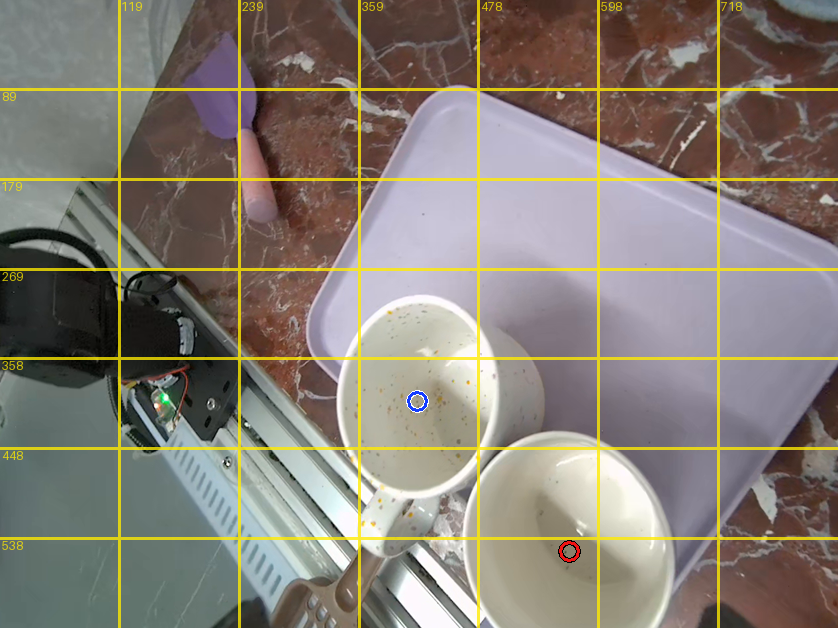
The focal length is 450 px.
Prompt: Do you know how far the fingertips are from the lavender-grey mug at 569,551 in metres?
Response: roughly 0.179 meters

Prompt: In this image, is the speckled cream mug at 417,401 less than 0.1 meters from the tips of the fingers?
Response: no

